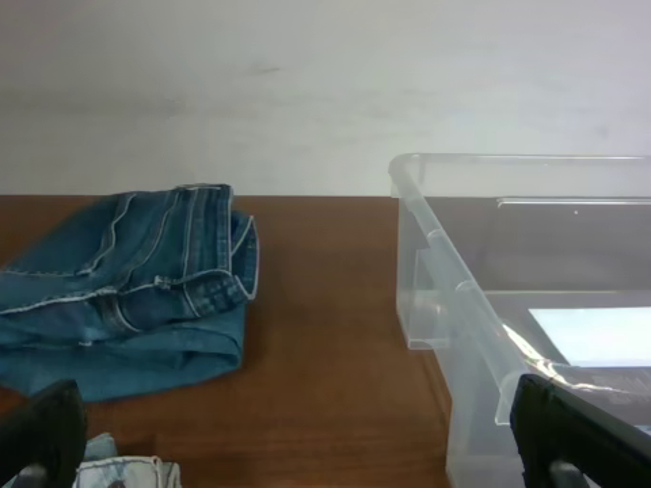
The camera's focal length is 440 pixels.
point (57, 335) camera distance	27.7 cm
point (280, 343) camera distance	36.1 cm
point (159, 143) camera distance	58.7 cm
